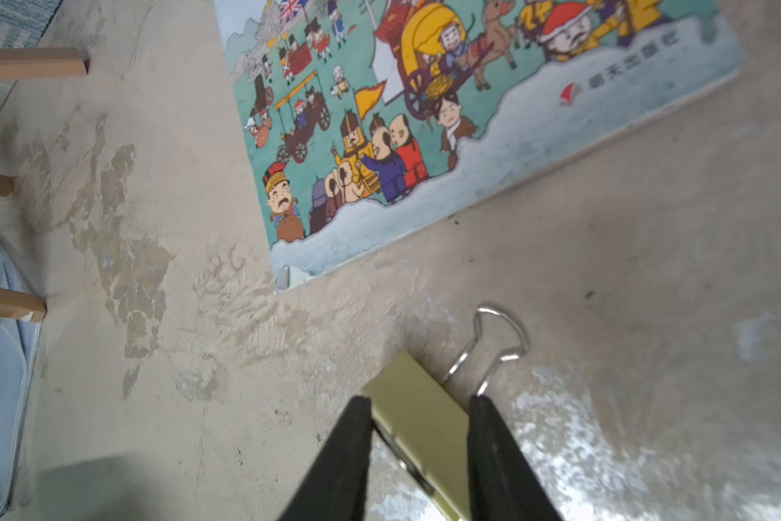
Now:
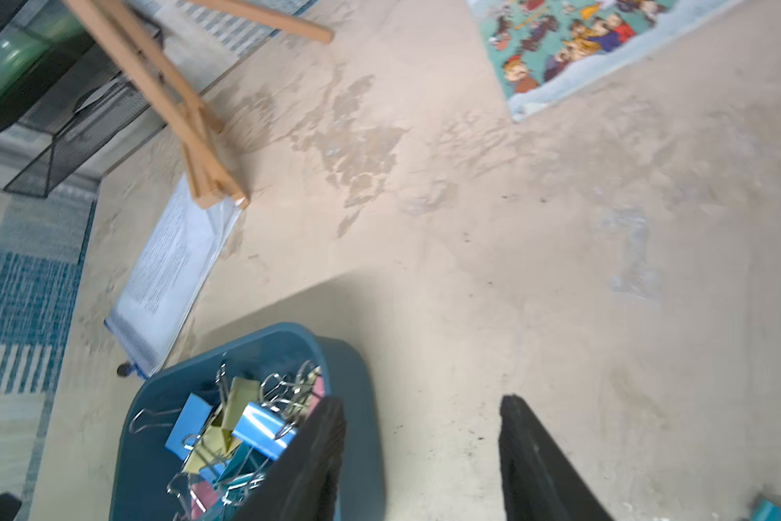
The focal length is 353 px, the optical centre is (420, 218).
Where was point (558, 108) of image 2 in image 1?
[333, 279]
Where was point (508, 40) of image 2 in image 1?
[269, 129]
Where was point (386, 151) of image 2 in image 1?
[155, 283]
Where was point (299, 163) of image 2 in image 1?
[80, 269]
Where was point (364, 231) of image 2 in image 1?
[145, 401]
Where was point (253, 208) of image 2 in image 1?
[50, 322]
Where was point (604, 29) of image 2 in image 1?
[386, 148]
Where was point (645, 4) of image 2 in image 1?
[445, 108]
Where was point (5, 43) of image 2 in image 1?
out of view
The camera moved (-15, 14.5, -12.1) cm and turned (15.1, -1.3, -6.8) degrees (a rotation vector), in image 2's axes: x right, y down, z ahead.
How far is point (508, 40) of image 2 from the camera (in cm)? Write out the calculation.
Match in image 1: (269, 129)
Lens distortion: small, but non-square pixels can throw off triangulation
Depth ≈ 31.4 cm
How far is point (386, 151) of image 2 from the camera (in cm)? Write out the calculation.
Match in image 1: (155, 283)
Lens distortion: small
With the camera's turn undone = (155, 283) rotated by (-15.1, 1.3, 6.8) degrees = (136, 349)
Shift in x = 136 − 386 = -250 px
Pixels from centre = 136 − 420 = -284 px
Depth = (focal length × move right − pixels from centre × move ahead) / shift = (353 × (-15) − (-284) × (-12.1)) / (-250) = (-5295 − 3436.4) / (-250) = -8731.4 / (-250) = 34.9 cm
